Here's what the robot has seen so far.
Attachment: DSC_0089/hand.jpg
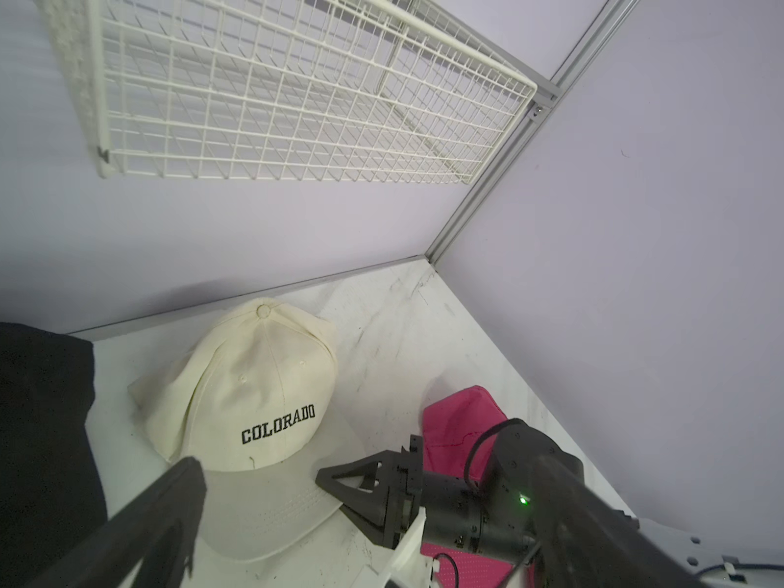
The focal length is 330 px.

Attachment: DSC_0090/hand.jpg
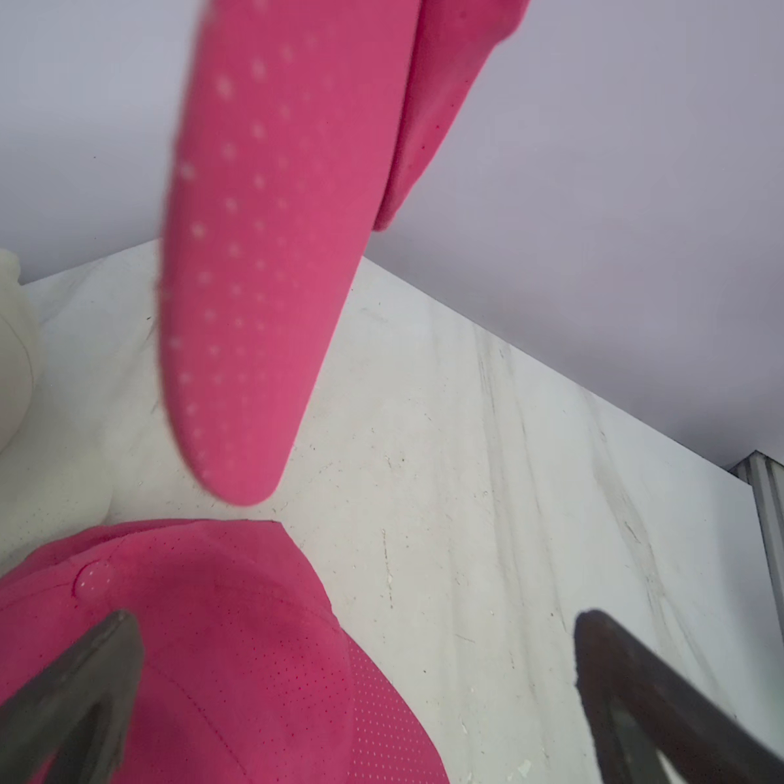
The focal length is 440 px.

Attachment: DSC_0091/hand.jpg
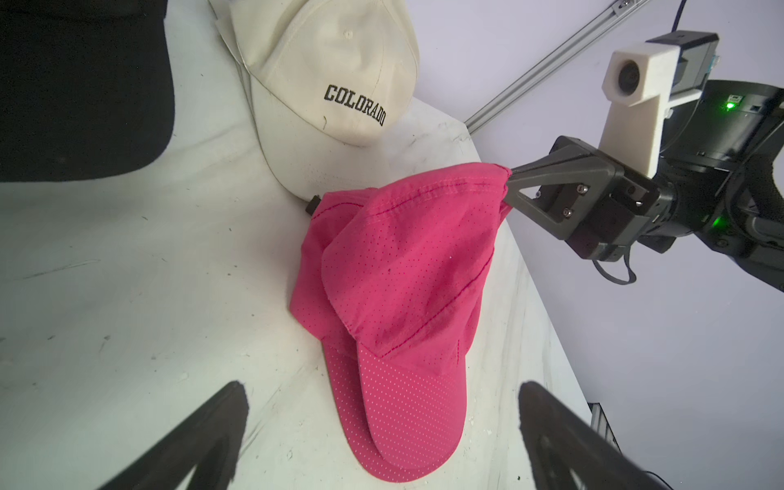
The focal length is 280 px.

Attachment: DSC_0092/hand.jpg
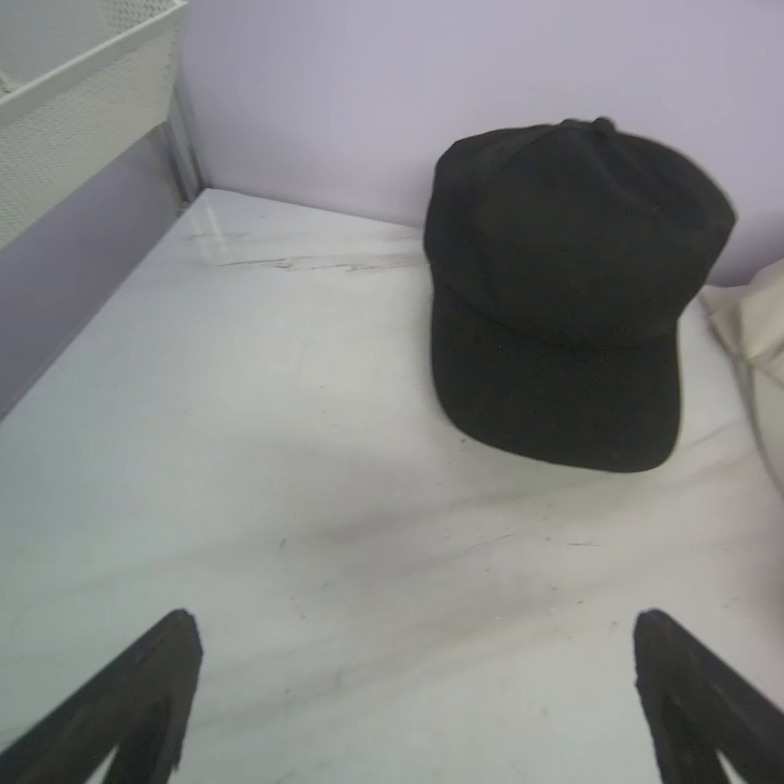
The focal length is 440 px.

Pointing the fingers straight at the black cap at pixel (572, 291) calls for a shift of 9 cm to the right and 1 cm up.
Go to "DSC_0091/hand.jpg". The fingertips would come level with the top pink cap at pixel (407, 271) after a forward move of 9 cm.
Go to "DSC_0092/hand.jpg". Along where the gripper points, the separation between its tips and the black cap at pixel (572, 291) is 21 cm.
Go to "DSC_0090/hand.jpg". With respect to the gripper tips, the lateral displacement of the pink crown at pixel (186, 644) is 8 cm to the left.
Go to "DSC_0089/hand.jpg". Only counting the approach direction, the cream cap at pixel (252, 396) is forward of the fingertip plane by 20 cm.
